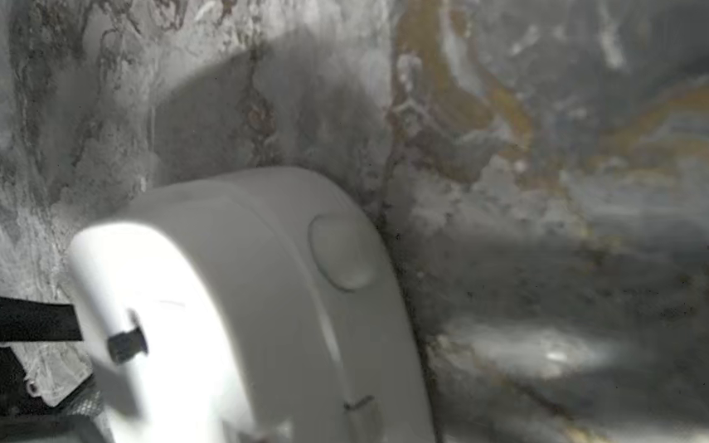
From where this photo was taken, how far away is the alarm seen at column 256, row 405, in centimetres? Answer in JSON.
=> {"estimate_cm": 8.9}
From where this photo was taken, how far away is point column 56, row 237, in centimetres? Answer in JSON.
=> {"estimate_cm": 27.8}
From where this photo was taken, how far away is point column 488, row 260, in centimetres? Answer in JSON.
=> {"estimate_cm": 9.5}
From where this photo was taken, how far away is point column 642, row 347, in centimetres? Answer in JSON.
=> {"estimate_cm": 8.2}
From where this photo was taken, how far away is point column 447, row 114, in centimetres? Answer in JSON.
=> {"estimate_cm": 9.4}
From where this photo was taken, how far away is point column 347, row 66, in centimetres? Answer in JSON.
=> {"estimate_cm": 10.6}
